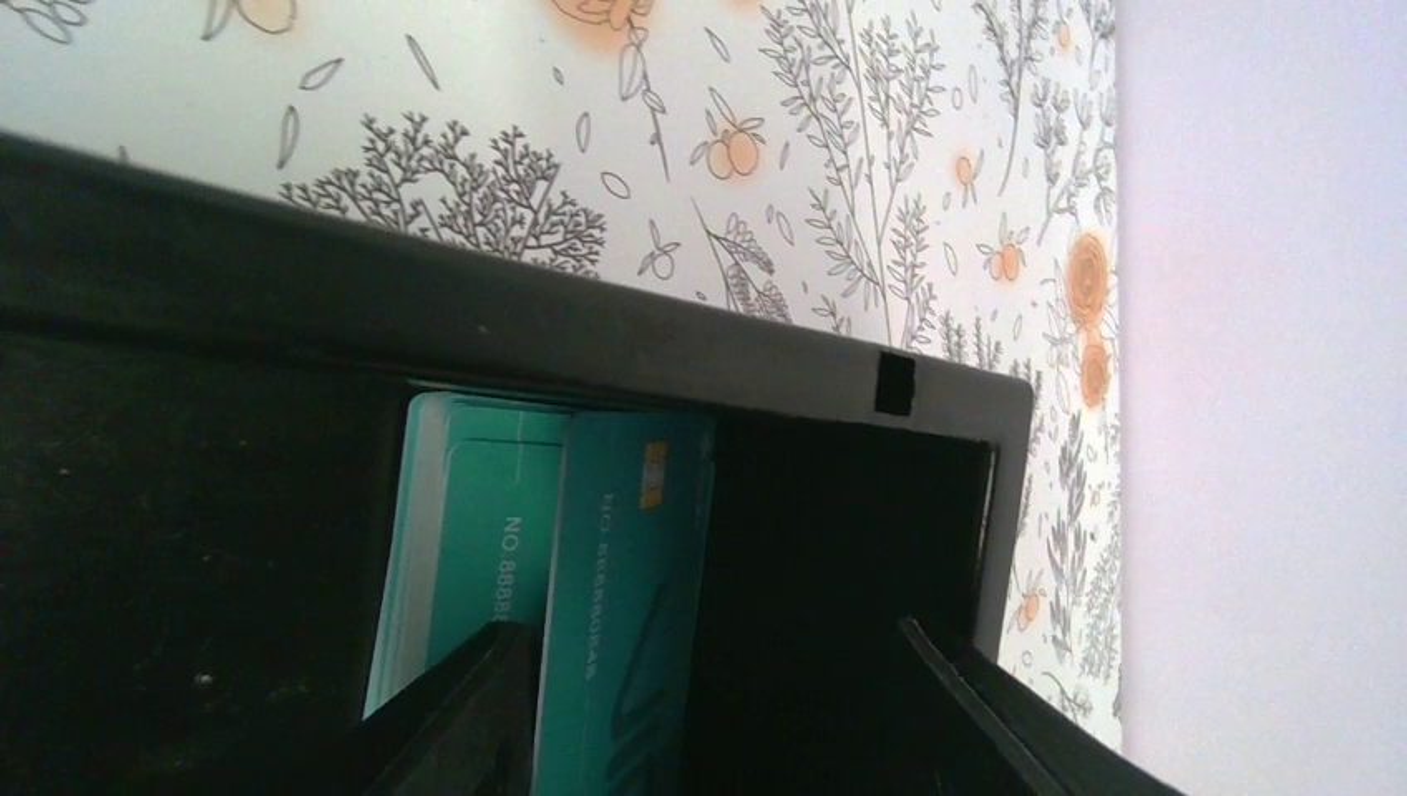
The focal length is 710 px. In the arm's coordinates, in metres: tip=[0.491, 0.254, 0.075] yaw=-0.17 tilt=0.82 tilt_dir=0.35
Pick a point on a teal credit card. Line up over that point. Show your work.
Teal credit card: pixel (637, 456)
Spot straight below the gripper: (585, 594)
Error right in the image ≈ 0.009 m
Error up in the image ≈ 0.023 m
Image right, in the arm's axes = (cos(yaw), sin(yaw)) = (cos(-0.17), sin(-0.17)) = (0.986, -0.169)
Image up, in the arm's axes = (-sin(yaw), cos(yaw)) = (0.169, 0.986)
Move = error right × image right + error up × image up = 0.009 × (0.986, -0.169) + 0.023 × (0.169, 0.986) = (0.013, 0.021) m
New position = tip + move = (0.491, 0.254) + (0.013, 0.021) = (0.504, 0.275) m
Length of the move = √(0.013² + 0.021²) = 0.025 m
Lined up to begin with (within 0.02 m)? 0.025 ≥ 0.02, so no
